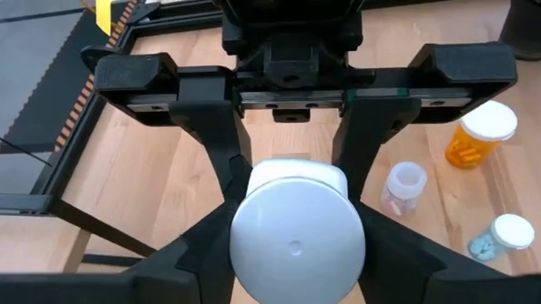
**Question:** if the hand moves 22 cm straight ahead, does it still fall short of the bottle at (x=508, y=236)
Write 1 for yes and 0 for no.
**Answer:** 0

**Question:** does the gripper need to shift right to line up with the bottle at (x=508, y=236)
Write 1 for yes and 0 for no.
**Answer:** 1

